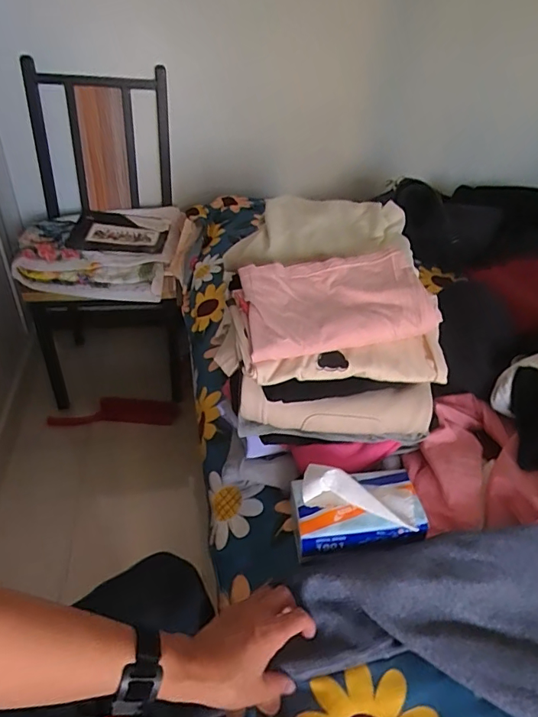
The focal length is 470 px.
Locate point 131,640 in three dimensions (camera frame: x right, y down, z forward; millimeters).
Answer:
(-124, 254, 423)

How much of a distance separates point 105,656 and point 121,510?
1242 mm

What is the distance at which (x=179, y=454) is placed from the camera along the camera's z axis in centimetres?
153.1

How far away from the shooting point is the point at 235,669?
0.44 metres

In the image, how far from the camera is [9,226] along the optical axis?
1.30m

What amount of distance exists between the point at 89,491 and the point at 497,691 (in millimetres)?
1355

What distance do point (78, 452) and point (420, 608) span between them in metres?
1.23

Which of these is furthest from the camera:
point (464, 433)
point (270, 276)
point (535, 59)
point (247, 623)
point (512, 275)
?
point (535, 59)

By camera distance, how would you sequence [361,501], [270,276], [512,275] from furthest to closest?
[512,275] → [270,276] → [361,501]

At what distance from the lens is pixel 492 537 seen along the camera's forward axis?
55.6cm

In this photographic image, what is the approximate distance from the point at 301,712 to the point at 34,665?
0.28m

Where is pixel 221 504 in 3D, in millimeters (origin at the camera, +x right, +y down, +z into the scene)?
(-72, 219, 704)

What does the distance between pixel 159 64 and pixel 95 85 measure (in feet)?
0.64

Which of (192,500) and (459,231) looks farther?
(192,500)

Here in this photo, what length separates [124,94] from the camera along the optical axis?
4.320ft

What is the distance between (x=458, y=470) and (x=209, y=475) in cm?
37.3

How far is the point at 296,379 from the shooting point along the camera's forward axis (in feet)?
1.96

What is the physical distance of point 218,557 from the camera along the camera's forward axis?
0.65 m

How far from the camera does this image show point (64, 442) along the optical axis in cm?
144.6

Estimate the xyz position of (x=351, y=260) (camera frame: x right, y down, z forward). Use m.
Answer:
(0.119, -0.143, 0.682)

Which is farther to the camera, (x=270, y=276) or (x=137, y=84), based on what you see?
(x=137, y=84)

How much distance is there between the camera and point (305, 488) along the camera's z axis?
58.9 centimetres

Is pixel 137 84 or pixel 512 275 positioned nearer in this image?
pixel 512 275
